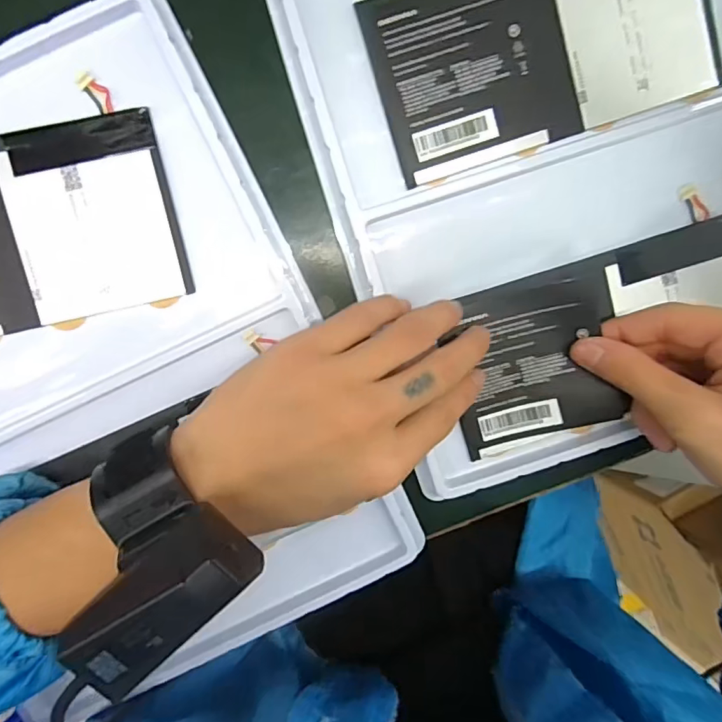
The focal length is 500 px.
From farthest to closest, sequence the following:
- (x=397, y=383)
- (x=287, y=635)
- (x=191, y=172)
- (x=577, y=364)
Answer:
(x=287, y=635) > (x=577, y=364) > (x=191, y=172) > (x=397, y=383)

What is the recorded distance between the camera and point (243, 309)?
252mm

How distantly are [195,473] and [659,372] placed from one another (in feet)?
0.71

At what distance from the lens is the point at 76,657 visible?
0.550 ft

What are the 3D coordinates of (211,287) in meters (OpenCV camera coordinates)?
(-0.077, -0.038, 0.251)

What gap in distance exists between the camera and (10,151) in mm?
231

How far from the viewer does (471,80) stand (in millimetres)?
252

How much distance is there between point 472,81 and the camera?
9.92 inches

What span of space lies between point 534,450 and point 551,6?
0.756 feet

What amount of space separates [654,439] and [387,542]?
0.489 ft

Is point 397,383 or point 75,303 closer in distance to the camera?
point 397,383

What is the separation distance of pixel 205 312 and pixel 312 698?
0.21 m

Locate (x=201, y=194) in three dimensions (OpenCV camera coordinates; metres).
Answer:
(-0.080, -0.083, 0.243)

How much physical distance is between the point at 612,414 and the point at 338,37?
0.24 meters

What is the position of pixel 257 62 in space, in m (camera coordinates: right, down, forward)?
(-0.053, -0.153, 0.248)

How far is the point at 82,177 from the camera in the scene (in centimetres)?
23.7

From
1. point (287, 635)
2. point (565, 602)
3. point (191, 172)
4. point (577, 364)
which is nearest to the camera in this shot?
point (191, 172)

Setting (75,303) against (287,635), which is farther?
(287,635)

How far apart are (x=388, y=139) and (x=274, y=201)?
68 mm

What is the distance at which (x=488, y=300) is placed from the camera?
269 millimetres

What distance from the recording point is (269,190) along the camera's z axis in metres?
0.26

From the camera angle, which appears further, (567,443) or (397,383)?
(567,443)

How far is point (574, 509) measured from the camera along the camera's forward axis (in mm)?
407
